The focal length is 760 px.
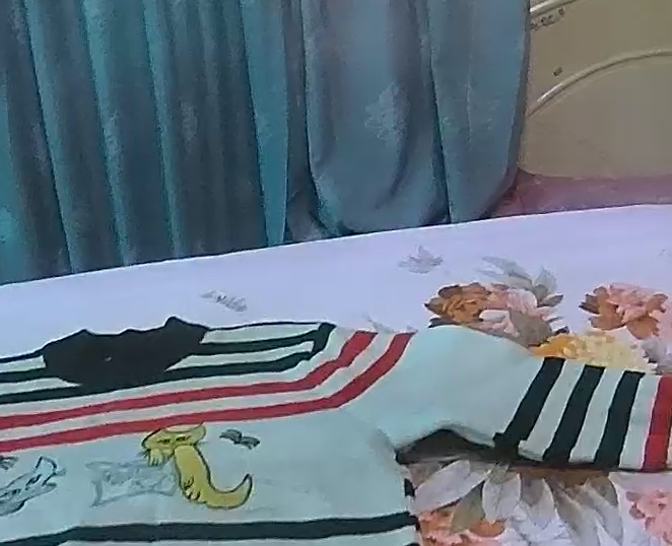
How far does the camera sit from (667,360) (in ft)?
2.037

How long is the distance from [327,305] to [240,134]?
1.145 meters

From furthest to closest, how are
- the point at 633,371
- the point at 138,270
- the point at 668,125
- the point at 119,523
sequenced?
the point at 668,125 > the point at 138,270 > the point at 633,371 > the point at 119,523

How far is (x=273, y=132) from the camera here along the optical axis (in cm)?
176.1

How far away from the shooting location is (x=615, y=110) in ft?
6.390

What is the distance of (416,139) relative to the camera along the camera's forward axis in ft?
5.812

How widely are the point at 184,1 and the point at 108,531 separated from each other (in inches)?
58.64

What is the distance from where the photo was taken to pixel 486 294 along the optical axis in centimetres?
75.3

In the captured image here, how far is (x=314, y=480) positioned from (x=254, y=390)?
0.432 ft

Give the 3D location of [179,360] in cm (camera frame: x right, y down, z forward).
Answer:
(-13.6, 7.5, 64.5)

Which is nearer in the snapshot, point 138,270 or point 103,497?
point 103,497

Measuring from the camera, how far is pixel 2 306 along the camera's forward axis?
0.793 m

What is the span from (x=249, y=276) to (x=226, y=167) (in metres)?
1.042

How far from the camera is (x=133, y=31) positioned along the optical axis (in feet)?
5.494

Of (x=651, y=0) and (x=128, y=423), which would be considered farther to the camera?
(x=651, y=0)

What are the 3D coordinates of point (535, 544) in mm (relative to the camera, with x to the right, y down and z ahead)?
(123, 155, 421)

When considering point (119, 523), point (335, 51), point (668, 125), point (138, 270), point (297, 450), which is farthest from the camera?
point (668, 125)

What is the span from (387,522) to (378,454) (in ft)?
0.224

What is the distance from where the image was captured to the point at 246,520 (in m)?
0.443

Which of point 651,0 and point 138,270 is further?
point 651,0

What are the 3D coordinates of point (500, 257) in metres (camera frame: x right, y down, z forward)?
(0.184, -0.022, 0.838)

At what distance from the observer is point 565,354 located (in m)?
0.638

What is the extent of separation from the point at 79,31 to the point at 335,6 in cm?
58.7
